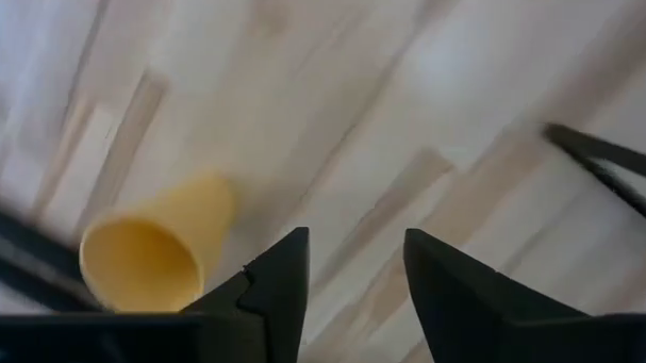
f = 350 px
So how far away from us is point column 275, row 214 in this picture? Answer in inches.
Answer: 12.5 inches.
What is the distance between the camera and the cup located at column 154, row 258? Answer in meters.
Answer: 0.264 meters.
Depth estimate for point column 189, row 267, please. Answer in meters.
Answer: 0.282 meters.
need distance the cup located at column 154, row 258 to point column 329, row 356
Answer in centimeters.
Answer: 21.4 centimeters.
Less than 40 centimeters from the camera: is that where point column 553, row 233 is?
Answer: Yes.
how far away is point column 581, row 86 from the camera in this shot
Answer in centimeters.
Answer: 25.8 centimeters.
